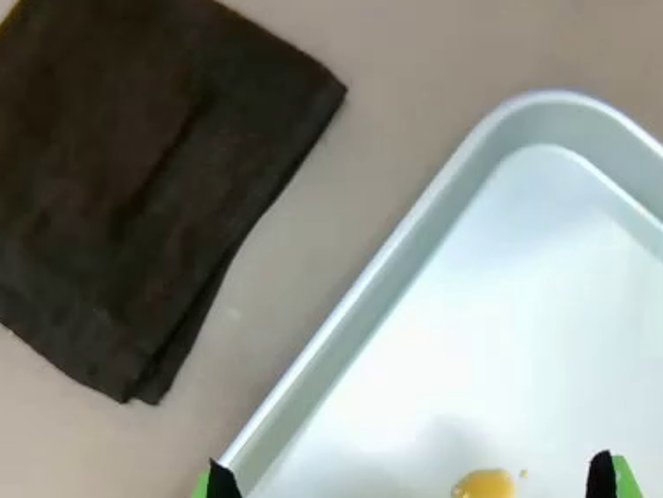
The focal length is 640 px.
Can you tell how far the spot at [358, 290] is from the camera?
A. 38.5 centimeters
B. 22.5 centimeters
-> B
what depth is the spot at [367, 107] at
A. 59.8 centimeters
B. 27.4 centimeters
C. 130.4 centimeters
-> B
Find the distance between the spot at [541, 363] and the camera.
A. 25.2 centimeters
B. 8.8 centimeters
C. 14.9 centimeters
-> A
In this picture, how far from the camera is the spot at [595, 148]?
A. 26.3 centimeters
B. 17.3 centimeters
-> A
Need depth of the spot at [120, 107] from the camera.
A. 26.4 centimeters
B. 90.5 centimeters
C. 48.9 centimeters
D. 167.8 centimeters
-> A
